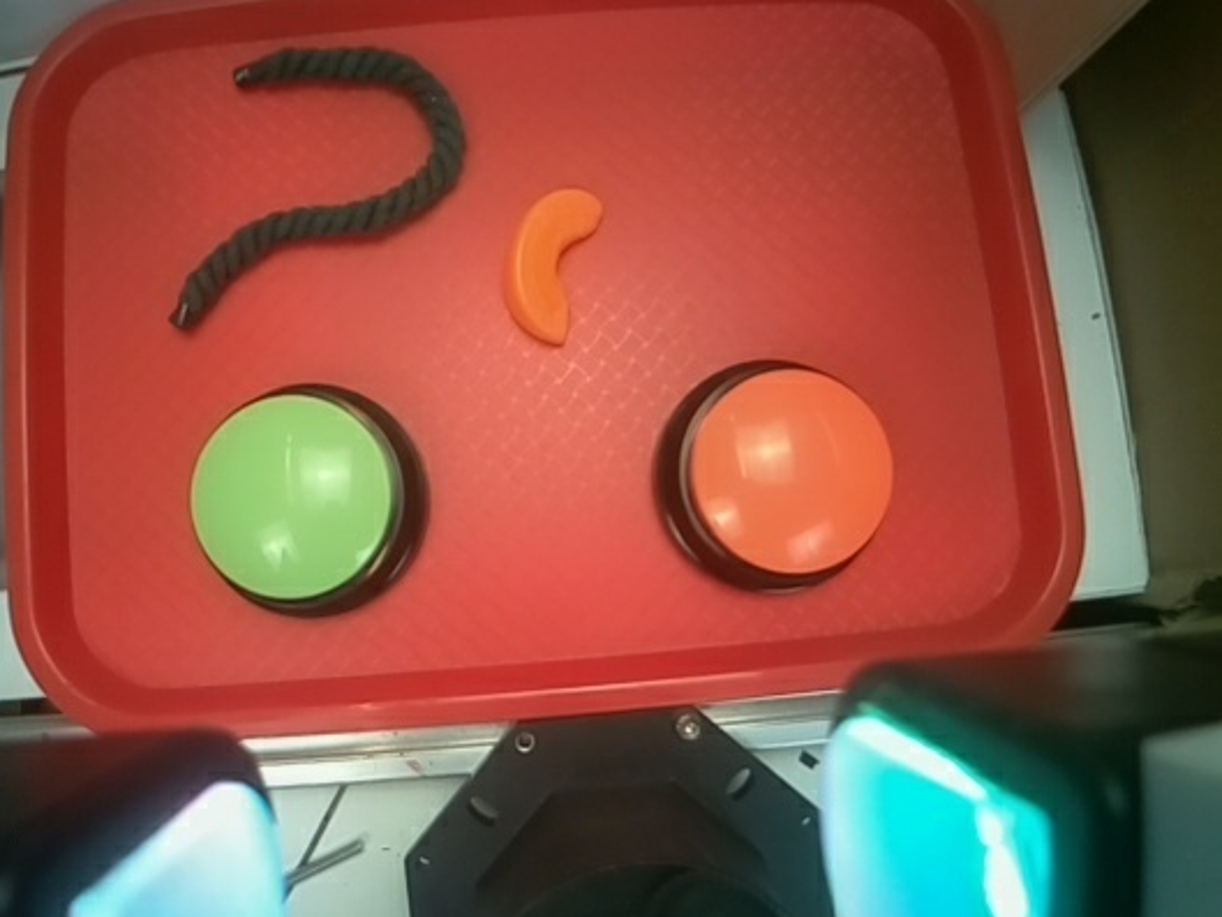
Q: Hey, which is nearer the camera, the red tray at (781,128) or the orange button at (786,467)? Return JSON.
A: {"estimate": "orange button"}
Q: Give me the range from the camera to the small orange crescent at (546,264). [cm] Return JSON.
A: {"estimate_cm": 28.0}
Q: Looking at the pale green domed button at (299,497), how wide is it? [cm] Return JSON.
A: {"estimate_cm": 7.6}
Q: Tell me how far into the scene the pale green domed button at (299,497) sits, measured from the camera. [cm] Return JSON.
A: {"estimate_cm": 24.6}
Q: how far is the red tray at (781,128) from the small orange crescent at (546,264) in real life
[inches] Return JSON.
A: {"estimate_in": 4.5}
